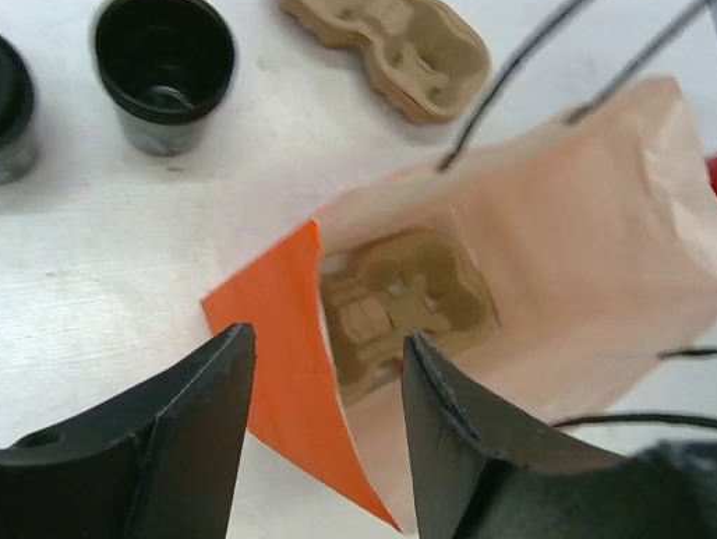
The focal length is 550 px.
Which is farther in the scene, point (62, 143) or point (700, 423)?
point (700, 423)

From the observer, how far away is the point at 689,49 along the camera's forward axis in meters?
0.705

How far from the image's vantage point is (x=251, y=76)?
482 millimetres

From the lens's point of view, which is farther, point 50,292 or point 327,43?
point 327,43

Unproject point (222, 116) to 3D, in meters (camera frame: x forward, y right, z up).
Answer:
(0.465, -0.116, 0.130)

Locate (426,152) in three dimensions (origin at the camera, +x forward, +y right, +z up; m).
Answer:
(0.531, 0.065, 0.112)

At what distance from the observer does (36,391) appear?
374 millimetres

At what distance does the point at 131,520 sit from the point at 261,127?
436 millimetres

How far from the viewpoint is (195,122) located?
0.360m

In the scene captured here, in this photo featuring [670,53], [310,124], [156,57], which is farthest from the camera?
[670,53]

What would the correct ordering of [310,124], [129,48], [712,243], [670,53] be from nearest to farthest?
[712,243]
[129,48]
[310,124]
[670,53]

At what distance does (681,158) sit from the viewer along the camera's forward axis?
10.95 inches

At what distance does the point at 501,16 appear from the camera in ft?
1.975

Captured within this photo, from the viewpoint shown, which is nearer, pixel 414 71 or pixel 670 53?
pixel 414 71

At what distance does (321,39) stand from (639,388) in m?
0.468

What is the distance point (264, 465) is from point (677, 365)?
0.453 m

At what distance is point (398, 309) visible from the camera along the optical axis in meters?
0.464

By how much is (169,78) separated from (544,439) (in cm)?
42.6

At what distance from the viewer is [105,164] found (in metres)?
0.422

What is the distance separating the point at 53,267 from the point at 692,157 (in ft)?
1.351

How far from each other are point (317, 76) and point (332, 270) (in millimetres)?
188

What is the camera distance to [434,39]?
1.683ft

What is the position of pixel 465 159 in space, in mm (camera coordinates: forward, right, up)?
(227, 44, 45)
